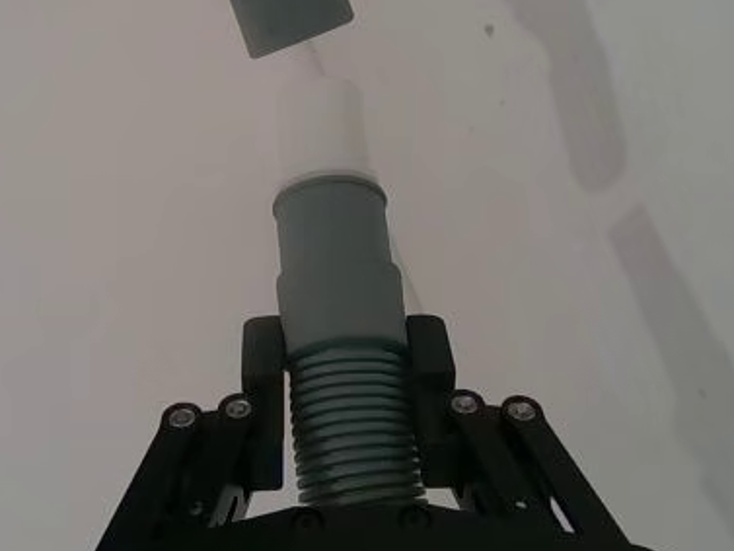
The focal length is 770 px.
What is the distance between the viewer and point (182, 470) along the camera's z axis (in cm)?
14.5

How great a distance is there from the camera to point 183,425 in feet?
0.499

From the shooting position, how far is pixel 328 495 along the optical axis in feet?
0.511

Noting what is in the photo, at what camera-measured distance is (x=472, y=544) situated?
12.1 centimetres

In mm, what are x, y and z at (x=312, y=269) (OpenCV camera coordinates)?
(-12, -1, 172)

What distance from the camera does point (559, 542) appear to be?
12.2cm

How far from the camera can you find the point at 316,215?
0.175 metres

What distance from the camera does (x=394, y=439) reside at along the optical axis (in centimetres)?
16.0

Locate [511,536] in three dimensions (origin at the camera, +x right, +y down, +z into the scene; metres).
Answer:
(0.022, 0.041, 0.123)

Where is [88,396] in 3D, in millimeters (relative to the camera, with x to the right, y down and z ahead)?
(-135, 58, 365)

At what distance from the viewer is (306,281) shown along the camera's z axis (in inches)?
6.74

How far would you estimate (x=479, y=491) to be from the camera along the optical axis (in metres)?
0.150
